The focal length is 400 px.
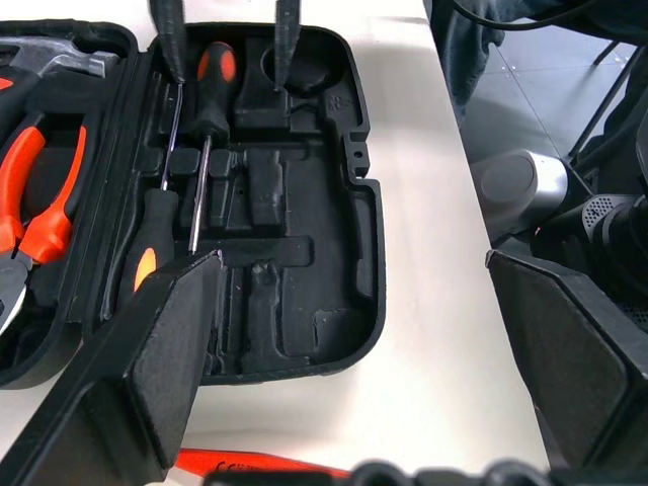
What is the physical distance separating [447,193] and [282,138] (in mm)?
109

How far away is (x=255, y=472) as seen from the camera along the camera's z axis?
1.93 inches

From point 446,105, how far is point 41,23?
282 mm

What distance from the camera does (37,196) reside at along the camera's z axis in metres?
0.213

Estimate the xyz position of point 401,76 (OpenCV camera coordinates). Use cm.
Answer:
(5.9, -12.7, 30.0)

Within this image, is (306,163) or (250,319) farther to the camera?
(306,163)

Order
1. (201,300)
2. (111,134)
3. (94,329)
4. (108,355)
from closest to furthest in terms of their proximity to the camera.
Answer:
1. (108,355)
2. (201,300)
3. (94,329)
4. (111,134)

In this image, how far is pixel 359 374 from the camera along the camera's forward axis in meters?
0.197

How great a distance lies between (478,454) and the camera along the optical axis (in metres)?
0.185

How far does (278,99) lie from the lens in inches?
10.01

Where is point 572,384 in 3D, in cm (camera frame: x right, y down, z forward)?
(4.4, 2.4, 6.9)

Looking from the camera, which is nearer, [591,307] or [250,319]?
[591,307]

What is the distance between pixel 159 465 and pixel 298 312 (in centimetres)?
13.1

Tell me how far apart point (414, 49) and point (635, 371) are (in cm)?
31.5

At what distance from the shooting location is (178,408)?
7.3 cm

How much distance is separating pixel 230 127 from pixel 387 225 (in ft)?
0.371

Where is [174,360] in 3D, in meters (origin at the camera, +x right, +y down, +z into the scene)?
(-0.026, 0.021, 0.071)

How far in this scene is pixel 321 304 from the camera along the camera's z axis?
0.202 m

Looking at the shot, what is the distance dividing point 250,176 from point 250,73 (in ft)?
0.280

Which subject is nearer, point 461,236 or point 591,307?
point 591,307

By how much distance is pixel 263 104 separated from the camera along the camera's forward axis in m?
0.251

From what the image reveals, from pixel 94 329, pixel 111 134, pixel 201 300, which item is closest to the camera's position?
pixel 201 300

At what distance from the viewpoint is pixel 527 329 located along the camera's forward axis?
84 mm
